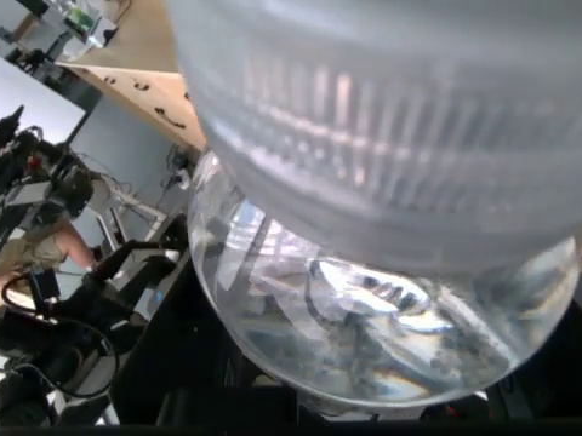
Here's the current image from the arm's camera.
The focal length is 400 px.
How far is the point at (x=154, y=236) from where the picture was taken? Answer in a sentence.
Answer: The distance from the camera to the point at (x=154, y=236) is 207.2 cm.
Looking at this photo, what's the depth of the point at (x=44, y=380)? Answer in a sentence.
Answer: The point at (x=44, y=380) sits 49.2 cm from the camera.
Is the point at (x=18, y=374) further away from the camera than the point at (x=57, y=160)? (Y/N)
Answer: N.
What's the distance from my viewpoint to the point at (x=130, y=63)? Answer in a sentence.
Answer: The point at (x=130, y=63) has a depth from the camera of 104.1 cm.
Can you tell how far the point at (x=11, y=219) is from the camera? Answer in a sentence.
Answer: Measured from the camera, the point at (x=11, y=219) is 108.1 cm away.
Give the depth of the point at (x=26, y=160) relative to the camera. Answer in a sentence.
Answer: The photo places the point at (x=26, y=160) at a depth of 114.1 cm.
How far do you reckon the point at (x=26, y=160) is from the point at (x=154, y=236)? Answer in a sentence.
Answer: The estimated distance from the point at (x=154, y=236) to the point at (x=26, y=160) is 96.7 cm.
